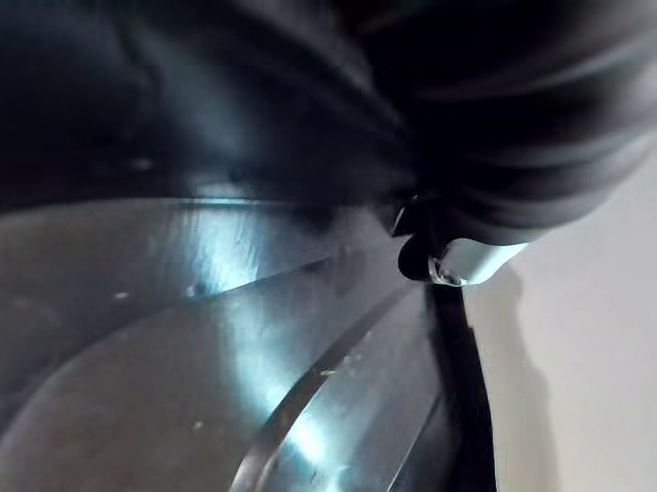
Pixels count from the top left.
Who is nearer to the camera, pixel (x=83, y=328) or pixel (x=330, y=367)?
pixel (x=83, y=328)
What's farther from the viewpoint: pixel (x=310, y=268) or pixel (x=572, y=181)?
pixel (x=310, y=268)
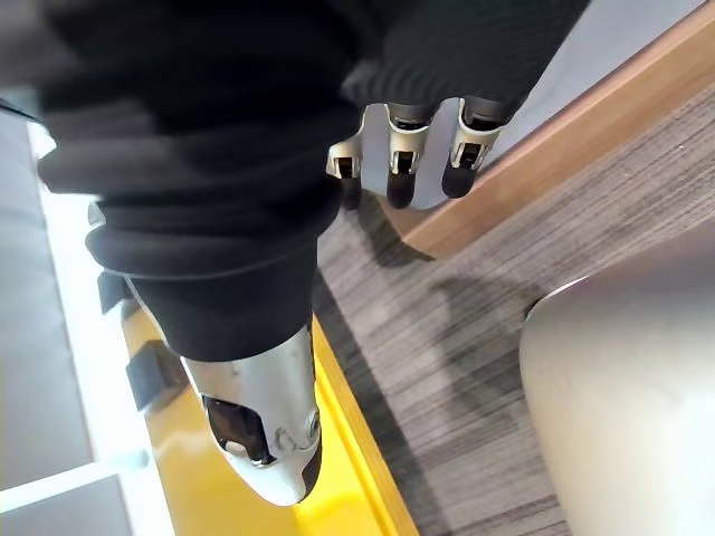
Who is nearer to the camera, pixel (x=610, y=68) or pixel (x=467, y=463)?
pixel (x=610, y=68)
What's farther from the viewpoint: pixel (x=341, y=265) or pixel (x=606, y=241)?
pixel (x=341, y=265)
